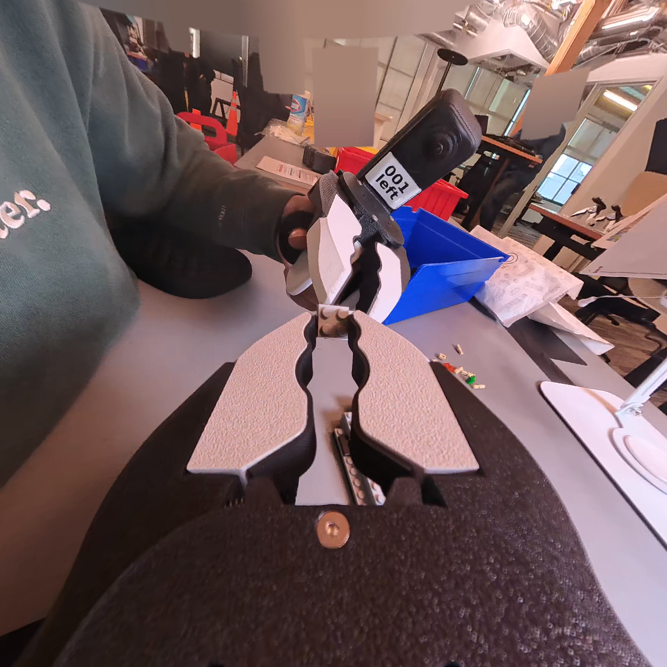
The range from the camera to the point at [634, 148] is 3642 mm.
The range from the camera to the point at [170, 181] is 324 mm.
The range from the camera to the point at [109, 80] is 241 mm.
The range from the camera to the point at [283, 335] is 108 mm.
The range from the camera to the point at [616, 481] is 283 mm.
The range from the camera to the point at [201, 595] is 42 mm.
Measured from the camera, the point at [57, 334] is 172 mm away.
